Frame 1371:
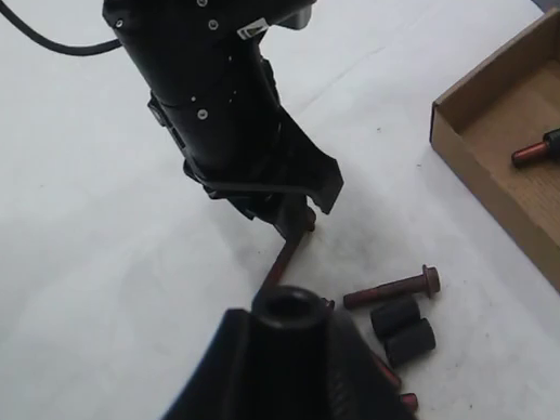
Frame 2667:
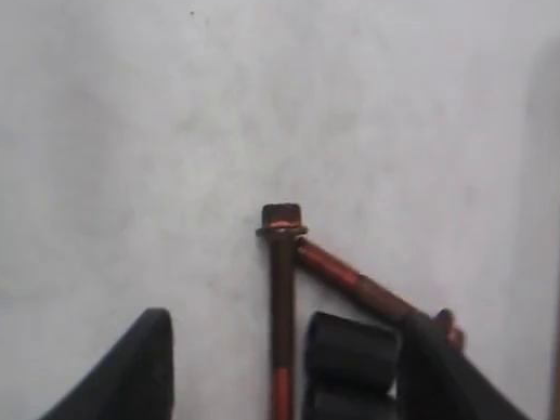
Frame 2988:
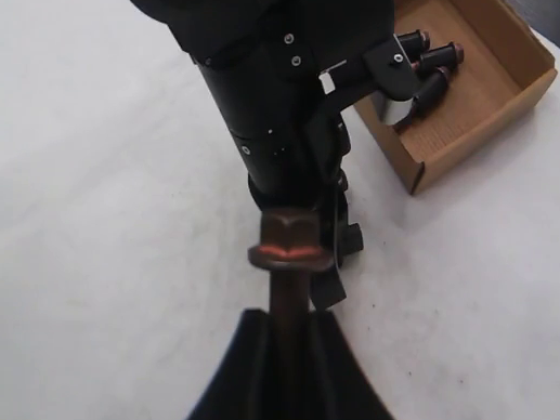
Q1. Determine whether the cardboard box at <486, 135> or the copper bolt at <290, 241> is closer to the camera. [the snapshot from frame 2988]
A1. copper bolt

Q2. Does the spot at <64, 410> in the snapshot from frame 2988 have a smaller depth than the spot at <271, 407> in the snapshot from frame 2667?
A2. No

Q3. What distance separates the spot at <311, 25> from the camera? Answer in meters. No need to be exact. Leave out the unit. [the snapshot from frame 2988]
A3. 0.20

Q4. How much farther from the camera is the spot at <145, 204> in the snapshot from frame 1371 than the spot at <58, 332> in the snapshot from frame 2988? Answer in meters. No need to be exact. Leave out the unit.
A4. 0.09

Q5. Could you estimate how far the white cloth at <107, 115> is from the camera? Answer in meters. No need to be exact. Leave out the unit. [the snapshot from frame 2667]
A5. 0.18

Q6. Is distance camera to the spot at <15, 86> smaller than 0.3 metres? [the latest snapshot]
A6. No

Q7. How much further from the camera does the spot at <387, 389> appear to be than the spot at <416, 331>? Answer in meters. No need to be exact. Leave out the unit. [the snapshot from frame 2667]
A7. 0.06

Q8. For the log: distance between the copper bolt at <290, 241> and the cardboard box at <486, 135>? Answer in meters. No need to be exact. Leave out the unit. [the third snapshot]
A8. 0.29

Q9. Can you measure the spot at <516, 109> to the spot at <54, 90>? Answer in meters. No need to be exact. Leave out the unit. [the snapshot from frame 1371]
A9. 0.42

